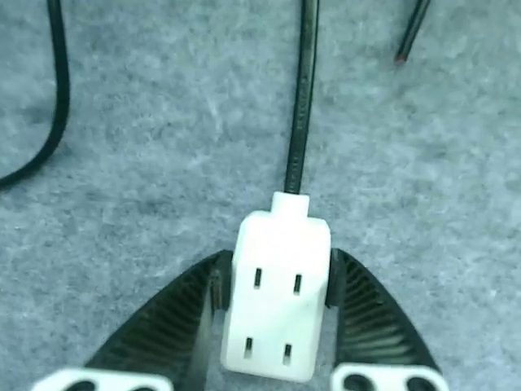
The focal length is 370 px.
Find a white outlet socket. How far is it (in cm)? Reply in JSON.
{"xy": [276, 327], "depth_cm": 11.7}
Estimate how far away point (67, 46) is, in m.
0.12
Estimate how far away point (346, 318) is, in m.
0.10
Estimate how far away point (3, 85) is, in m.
0.13
